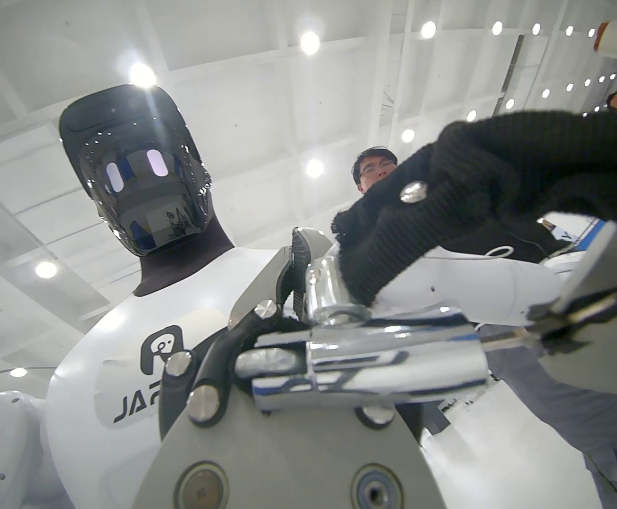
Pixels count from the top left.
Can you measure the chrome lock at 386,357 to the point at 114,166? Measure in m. 0.35m
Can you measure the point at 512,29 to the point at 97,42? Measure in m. 5.50m
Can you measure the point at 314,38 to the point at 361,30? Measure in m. 0.67m
